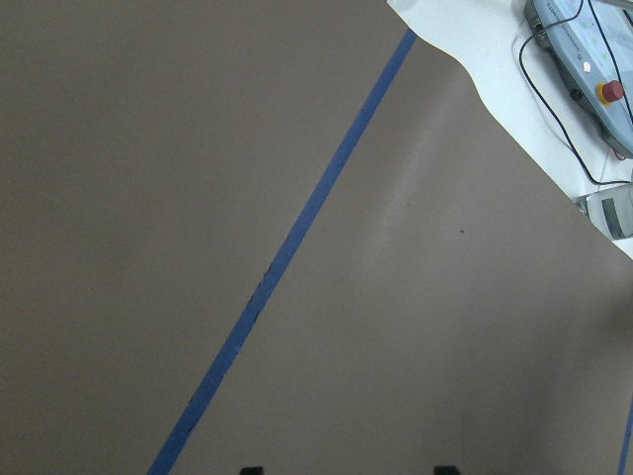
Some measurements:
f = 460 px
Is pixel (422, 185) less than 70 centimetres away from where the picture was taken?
Yes.
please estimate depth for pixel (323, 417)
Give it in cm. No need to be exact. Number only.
28
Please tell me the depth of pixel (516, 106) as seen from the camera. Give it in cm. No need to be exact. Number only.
60
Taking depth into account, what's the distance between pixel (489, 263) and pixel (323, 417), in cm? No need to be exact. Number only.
19
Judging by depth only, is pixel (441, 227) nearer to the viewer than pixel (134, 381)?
No.
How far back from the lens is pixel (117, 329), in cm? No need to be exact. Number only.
23
